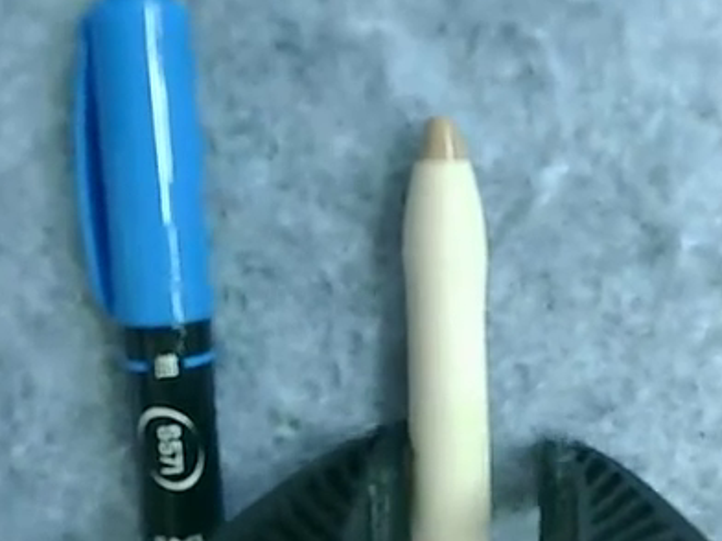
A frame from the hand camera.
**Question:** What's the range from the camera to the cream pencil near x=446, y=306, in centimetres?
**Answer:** 11.5 centimetres.

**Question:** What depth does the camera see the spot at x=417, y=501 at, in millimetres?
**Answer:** 120 millimetres.

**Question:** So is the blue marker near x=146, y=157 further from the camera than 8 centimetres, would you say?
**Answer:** Yes.

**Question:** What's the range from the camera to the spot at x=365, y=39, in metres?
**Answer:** 0.117 metres.

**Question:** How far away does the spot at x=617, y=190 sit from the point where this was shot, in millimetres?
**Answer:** 118 millimetres.

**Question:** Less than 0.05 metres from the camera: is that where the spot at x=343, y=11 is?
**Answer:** No.

